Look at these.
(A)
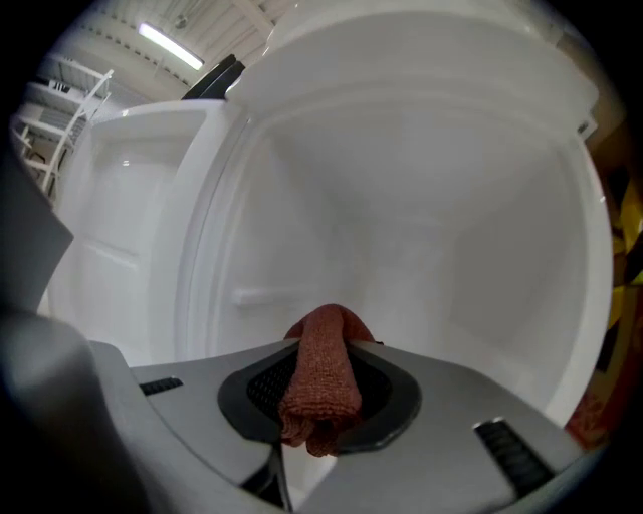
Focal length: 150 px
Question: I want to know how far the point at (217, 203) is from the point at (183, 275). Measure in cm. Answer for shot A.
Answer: 6.4cm

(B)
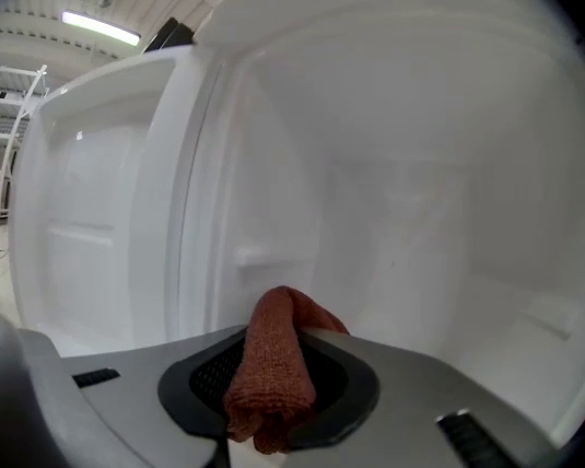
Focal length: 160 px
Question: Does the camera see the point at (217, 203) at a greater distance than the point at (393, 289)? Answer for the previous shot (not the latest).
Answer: no

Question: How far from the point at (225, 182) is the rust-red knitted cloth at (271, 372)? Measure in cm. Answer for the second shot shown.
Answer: 11.3cm

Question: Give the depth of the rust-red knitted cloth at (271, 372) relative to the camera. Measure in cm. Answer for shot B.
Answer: 5.3cm

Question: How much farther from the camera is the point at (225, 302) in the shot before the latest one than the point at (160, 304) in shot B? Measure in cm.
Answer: 3.6cm

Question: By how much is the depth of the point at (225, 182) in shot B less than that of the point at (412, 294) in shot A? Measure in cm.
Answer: 7.9cm

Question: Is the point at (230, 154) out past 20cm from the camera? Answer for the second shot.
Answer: no

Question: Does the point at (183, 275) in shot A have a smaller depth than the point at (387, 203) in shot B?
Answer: yes

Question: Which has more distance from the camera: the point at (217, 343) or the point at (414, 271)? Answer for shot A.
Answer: the point at (414, 271)

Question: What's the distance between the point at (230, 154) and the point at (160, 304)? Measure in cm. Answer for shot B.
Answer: 11.6cm

